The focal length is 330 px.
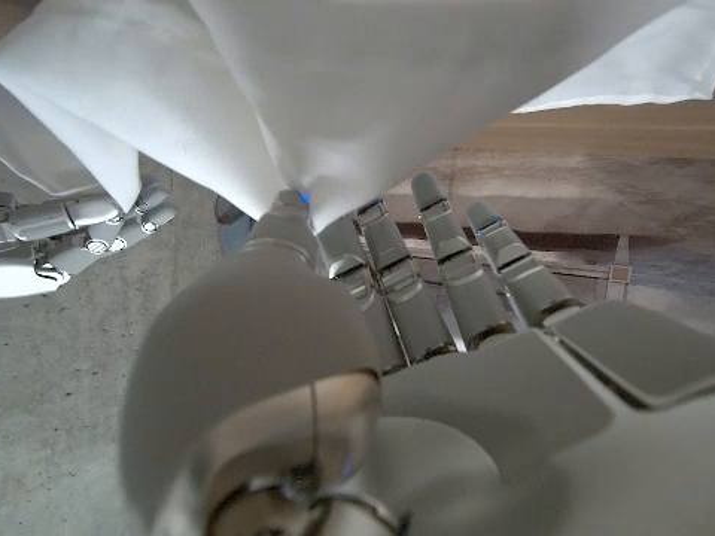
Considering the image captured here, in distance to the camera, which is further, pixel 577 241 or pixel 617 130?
pixel 577 241

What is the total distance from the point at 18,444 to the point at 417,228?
3.002 feet

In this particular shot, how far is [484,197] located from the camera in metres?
0.64

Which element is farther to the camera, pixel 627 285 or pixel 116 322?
pixel 116 322

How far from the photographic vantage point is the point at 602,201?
0.54 m

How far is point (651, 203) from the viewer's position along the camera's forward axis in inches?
19.69

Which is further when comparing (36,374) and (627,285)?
(36,374)

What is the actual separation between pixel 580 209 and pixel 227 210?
0.88m

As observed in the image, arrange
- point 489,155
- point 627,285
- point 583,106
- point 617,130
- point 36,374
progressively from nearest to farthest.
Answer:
1. point 583,106
2. point 617,130
3. point 627,285
4. point 489,155
5. point 36,374

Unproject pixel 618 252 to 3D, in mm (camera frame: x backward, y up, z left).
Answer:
(-515, 24, -431)

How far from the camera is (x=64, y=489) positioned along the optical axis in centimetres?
79.7

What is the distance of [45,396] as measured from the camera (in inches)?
29.11

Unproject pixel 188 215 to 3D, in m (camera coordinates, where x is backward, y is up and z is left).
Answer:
(-0.931, 0.129, 0.450)

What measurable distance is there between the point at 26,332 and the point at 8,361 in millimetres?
53

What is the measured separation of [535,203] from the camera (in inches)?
23.38

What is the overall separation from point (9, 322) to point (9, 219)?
624 mm

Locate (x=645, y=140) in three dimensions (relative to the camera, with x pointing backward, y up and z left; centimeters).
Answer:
(-43.6, 16.3, -40.1)

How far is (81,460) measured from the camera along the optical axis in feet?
2.68

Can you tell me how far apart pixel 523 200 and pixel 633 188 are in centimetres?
16.7

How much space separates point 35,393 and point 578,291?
3.522ft

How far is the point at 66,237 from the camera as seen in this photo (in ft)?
0.90

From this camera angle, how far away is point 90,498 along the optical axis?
84.5 cm

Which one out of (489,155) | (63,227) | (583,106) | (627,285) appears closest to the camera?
(63,227)
